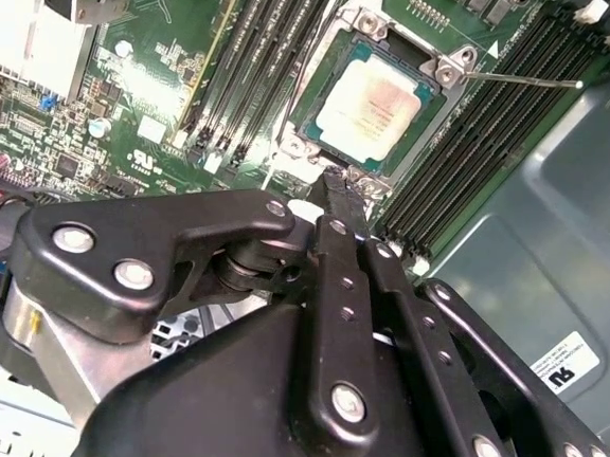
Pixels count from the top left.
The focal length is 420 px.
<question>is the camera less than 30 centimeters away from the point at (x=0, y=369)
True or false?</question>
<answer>true</answer>
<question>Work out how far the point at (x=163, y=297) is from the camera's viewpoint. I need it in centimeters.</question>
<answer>7.0</answer>
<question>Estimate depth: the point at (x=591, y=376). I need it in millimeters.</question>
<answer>149</answer>
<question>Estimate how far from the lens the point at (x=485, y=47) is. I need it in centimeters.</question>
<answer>20.4</answer>
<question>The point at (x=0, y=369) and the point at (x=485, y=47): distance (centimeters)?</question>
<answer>30.3</answer>
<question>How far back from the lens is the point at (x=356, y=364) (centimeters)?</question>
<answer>7.0</answer>
